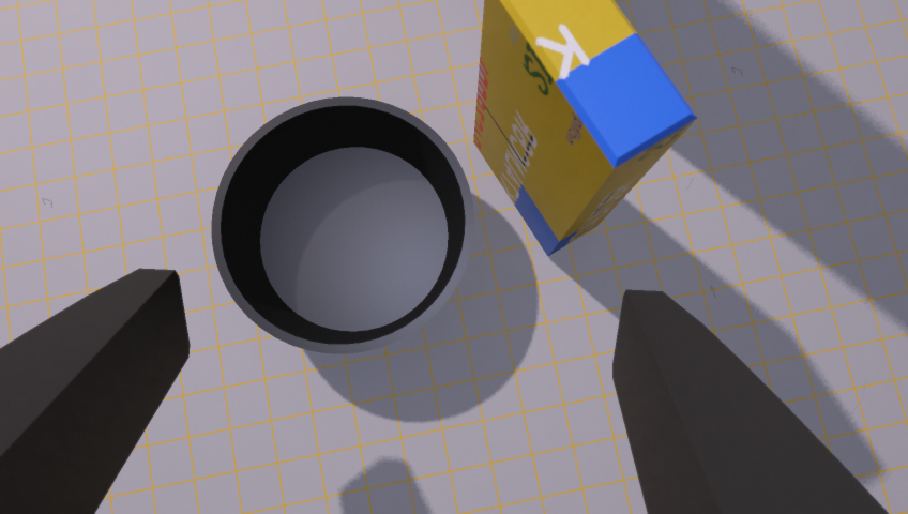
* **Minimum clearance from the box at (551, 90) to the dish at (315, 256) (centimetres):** 0.8 centimetres
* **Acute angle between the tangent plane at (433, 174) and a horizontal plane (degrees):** 75°
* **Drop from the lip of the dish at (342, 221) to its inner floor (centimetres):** 1.5 centimetres
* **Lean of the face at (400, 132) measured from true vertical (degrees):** 12°
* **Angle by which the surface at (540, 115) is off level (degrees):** 90°
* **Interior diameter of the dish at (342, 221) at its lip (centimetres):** 4.7 centimetres
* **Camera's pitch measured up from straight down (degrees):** 10°
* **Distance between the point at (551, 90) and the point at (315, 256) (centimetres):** 7.5 centimetres
